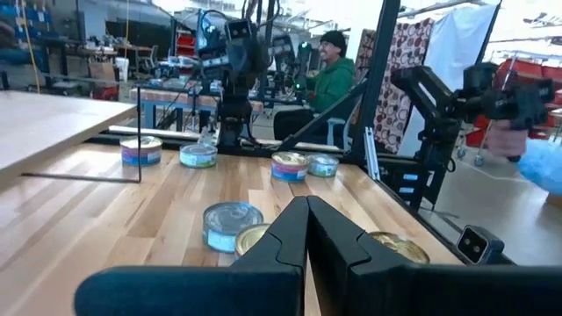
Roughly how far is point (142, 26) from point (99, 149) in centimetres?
396.3

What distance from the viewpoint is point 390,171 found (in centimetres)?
86.4

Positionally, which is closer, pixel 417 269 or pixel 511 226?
pixel 417 269

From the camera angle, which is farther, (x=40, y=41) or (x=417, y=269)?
(x=40, y=41)

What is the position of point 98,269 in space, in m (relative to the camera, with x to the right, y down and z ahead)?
(-0.208, 0.123, 0.318)

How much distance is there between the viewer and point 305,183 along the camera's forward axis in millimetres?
643

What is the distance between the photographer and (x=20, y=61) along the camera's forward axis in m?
3.54

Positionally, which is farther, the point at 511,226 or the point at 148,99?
the point at 511,226

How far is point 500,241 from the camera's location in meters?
0.39

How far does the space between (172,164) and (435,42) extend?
271.8cm

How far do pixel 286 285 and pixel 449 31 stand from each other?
309.5cm

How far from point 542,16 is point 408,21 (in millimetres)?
1649

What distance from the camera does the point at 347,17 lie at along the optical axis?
3428 millimetres

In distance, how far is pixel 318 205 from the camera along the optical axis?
0.310 feet

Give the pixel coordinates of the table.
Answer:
[290, 206]

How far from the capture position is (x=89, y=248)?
0.35 m

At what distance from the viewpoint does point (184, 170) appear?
0.62m

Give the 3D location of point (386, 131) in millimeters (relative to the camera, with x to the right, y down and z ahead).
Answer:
(1133, -322, 3097)
